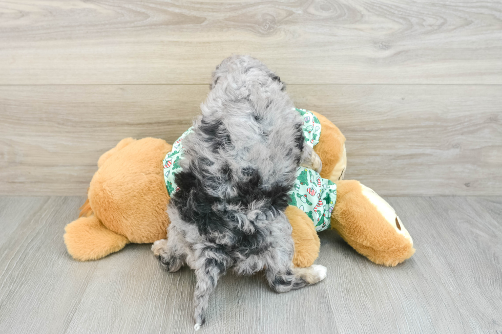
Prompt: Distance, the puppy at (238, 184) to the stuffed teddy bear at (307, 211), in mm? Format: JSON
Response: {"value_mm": 175}

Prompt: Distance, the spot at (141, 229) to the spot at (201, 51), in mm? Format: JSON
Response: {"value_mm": 299}

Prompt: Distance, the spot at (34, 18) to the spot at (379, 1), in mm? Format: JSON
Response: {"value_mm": 546}

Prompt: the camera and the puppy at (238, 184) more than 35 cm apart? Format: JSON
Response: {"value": true}

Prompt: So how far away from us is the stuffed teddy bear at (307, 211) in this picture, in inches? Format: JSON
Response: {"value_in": 29.5}

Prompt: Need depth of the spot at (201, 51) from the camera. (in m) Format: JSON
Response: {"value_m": 0.826}

